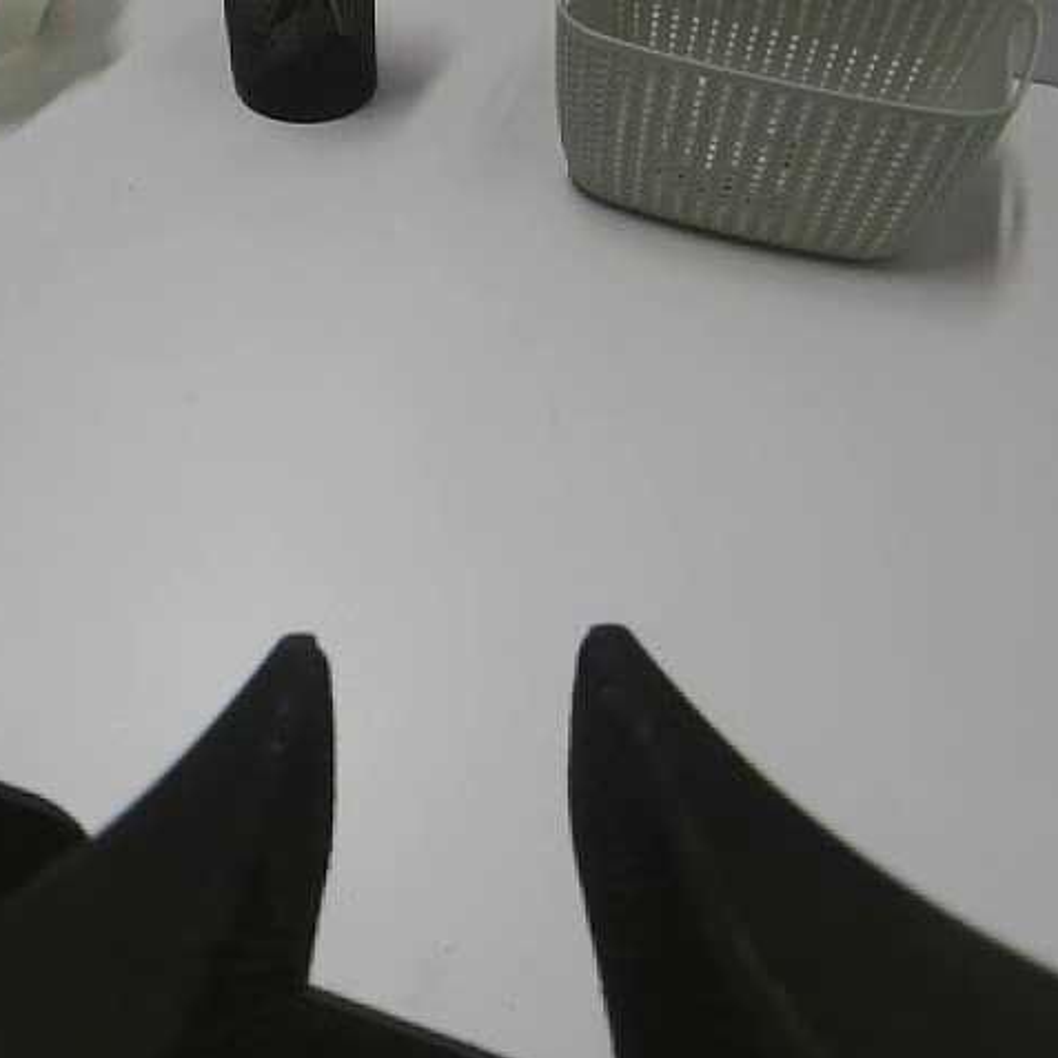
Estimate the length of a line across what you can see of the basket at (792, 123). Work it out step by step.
Real size ≈ 18.7 cm
Edge pixels: (562, 129), (1001, 129)
Size in the image = 1001 − 562 = 439 px
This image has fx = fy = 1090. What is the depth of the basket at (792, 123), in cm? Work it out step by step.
Depth = focal length × real size ÷ size in the image = 1090 × 18.7 ÷ 439 = 46.4 cm
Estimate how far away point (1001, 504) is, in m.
0.432
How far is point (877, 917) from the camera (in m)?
0.069
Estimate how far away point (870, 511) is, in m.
0.426
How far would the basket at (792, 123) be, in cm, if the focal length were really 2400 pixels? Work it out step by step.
Depth = focal length × real size ÷ size in the image = 2400 × 18.7 ÷ 439 = 102.2 cm
